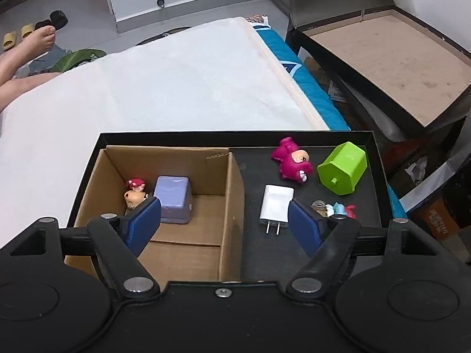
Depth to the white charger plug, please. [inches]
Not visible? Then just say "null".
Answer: roughly 13.2 inches
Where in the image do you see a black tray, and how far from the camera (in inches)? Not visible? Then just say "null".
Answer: (379, 172), 13.6 inches
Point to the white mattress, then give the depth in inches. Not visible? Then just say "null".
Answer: (158, 95), 19.4 inches
